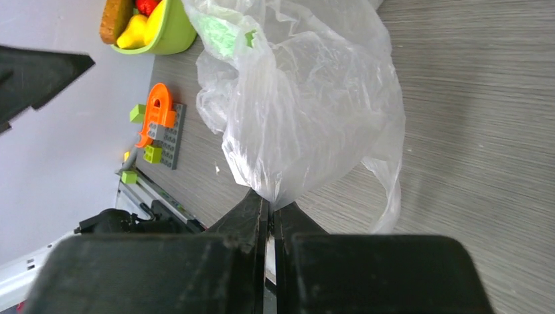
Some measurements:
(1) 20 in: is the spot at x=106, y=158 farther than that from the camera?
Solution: yep
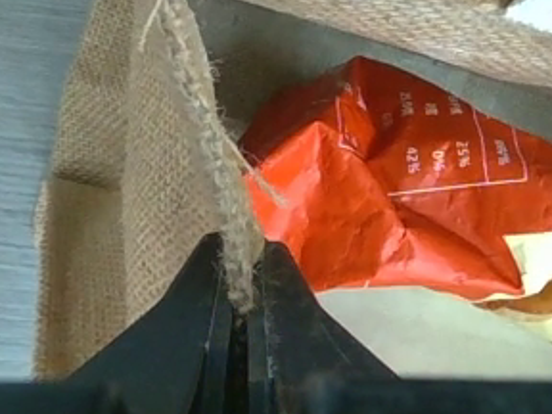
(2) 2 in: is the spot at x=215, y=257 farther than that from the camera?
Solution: yep
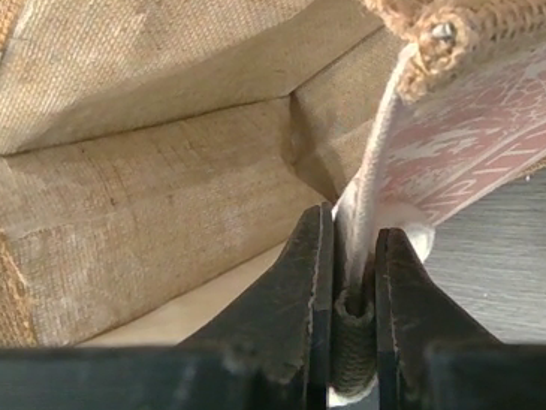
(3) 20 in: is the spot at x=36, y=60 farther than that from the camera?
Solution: nope
